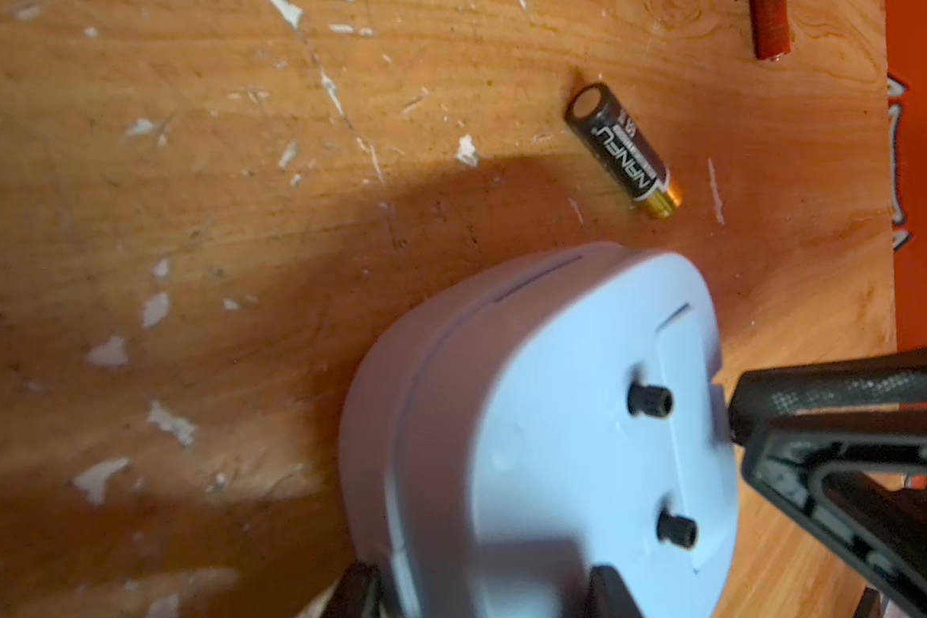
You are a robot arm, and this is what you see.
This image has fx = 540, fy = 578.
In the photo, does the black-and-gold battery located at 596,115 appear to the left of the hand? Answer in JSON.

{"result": false}

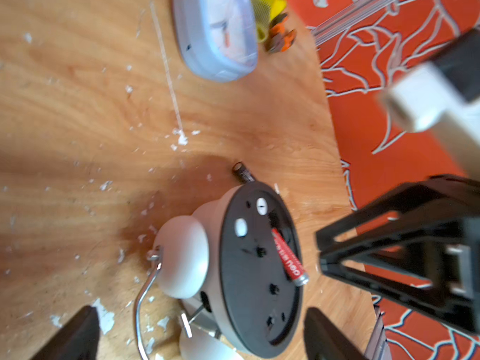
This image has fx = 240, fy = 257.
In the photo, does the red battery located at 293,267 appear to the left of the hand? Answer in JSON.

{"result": false}

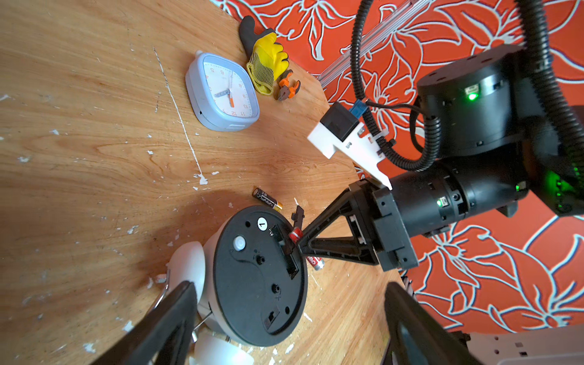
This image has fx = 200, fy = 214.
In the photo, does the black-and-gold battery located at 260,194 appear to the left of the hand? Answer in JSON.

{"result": true}

